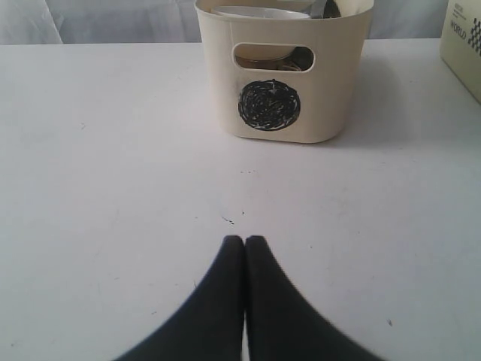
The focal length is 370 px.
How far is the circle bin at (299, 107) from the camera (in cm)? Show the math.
Real size ≈ 15.2 cm
Edges: (207, 71), (356, 71)
Size in pixels = 356 - 207 = 149 px
Depth = focal length · real size / size in pixels = 370 · 15.2 / 149 = 37.7 cm
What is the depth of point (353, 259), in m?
0.296
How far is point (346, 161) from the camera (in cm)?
39.5
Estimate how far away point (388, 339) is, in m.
0.245
